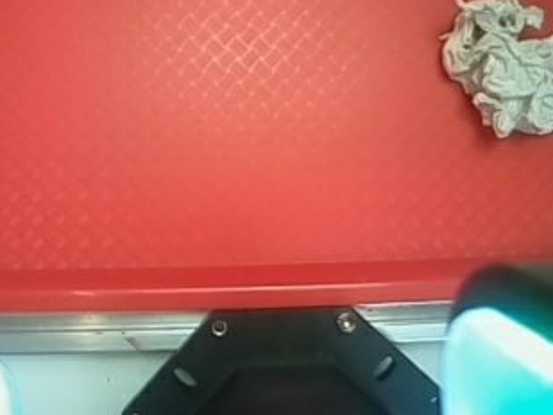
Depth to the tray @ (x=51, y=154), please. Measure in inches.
roughly 11.4 inches
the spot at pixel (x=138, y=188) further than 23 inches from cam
no
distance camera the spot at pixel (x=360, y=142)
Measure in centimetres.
roughly 30.1 centimetres
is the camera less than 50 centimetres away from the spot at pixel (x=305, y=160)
yes
